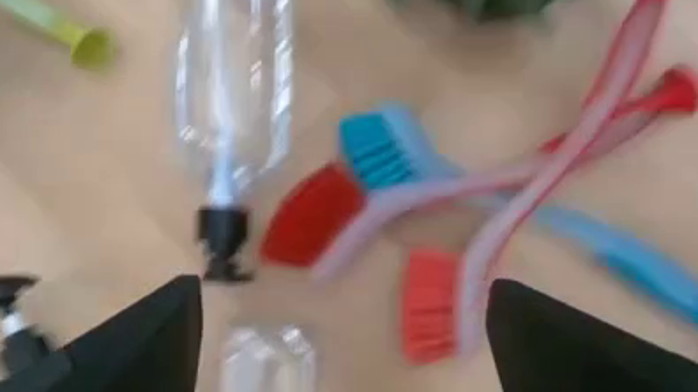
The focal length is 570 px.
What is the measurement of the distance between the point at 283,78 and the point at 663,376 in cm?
33.3

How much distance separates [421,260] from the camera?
34.4 centimetres

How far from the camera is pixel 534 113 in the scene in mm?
362

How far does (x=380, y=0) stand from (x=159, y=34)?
15.4cm

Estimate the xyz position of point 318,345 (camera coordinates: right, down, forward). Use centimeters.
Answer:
(-1.9, 9.0, 33.9)

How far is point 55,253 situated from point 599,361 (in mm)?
369

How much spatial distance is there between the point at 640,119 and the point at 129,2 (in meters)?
0.346

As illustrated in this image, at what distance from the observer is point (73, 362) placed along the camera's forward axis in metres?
0.066

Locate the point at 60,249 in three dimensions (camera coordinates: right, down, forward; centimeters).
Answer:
(-19.4, 3.6, 36.5)

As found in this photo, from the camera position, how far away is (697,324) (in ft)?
1.087

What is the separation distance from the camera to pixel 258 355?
0.340 meters

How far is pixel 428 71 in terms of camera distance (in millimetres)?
372

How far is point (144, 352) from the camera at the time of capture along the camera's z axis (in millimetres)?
70

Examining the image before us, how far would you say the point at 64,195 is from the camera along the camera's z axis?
373 mm

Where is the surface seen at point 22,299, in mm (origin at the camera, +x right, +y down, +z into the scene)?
(-219, 69, 359)

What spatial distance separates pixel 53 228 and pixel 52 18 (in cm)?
15.1

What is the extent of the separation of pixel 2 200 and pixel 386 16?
0.292 meters

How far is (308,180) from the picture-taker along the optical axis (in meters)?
0.356
